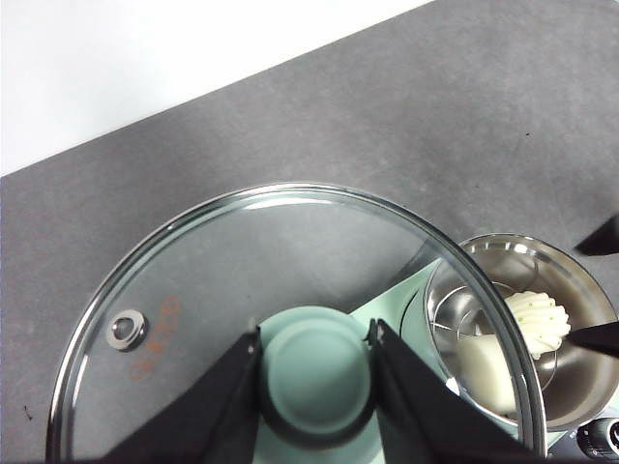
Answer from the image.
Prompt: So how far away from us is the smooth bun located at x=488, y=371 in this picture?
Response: 33.3 cm

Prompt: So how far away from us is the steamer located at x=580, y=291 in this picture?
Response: 37.6 cm

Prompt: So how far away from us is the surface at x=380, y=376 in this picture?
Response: 10.3 cm

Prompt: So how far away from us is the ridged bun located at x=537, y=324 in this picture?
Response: 37.6 cm

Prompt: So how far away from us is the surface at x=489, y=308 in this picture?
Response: 16.0 cm

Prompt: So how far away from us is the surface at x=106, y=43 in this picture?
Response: 46.9 cm

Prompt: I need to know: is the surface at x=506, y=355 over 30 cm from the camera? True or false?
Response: false

